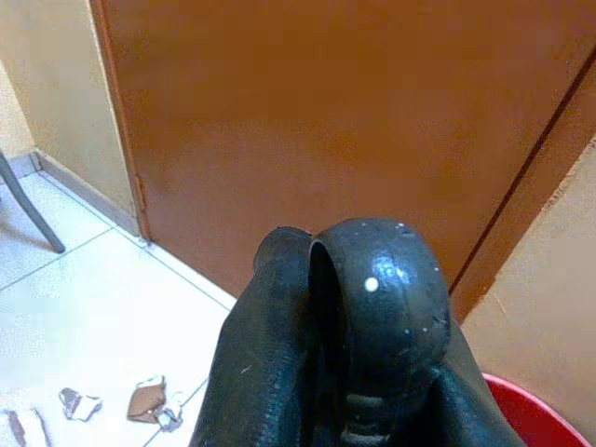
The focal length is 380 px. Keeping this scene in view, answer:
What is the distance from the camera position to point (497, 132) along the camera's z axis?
40.8 centimetres

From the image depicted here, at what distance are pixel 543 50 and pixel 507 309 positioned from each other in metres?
0.329

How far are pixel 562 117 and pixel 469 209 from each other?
5.63 inches

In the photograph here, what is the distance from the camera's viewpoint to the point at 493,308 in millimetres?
521

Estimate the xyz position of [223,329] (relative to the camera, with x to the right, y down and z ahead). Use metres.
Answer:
(-0.013, 0.020, 0.066)

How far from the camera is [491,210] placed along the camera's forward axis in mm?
455

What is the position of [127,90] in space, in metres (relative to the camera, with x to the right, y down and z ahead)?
(-0.361, -0.269, 0.780)

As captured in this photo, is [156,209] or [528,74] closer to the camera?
[528,74]

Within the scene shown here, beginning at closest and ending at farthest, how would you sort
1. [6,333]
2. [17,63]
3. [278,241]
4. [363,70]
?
[278,241]
[363,70]
[6,333]
[17,63]

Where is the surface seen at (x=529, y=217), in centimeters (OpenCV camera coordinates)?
(26.6, -0.2, 43.0)

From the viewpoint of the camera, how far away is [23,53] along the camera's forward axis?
3.082 feet

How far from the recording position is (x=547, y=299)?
467mm

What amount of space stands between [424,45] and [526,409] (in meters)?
0.512

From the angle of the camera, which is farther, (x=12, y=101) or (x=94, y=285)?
(x=12, y=101)

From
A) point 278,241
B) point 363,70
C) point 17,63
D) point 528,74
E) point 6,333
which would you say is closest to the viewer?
point 278,241

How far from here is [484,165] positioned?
0.433 metres

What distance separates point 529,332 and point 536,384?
0.094 metres

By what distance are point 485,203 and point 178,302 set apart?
0.738 meters

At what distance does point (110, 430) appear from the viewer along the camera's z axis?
27.87 inches

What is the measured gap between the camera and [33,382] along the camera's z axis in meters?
0.755

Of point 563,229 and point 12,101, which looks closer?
point 563,229

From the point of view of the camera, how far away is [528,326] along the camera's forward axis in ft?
1.642

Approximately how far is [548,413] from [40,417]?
2.845 ft
